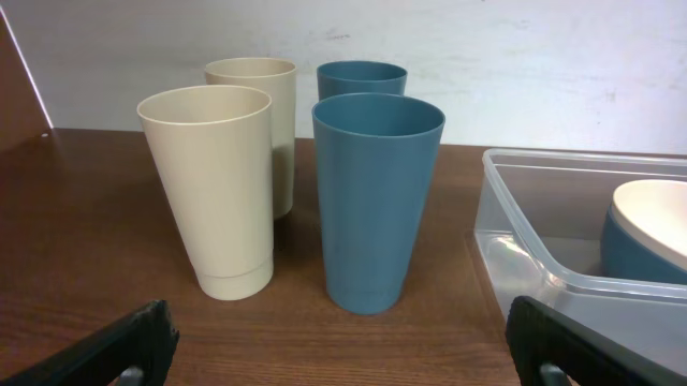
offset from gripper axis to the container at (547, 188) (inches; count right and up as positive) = [8.4, -3.3]
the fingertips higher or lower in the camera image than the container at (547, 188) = lower
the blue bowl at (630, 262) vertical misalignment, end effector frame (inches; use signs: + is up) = -4.2
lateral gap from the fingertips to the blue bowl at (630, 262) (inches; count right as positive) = 9.5
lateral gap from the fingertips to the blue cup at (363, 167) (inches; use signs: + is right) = 0.5
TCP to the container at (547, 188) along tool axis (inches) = 10.2
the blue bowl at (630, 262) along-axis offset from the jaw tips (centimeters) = 16.5
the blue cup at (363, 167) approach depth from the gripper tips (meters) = 0.128
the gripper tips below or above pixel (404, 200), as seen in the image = below
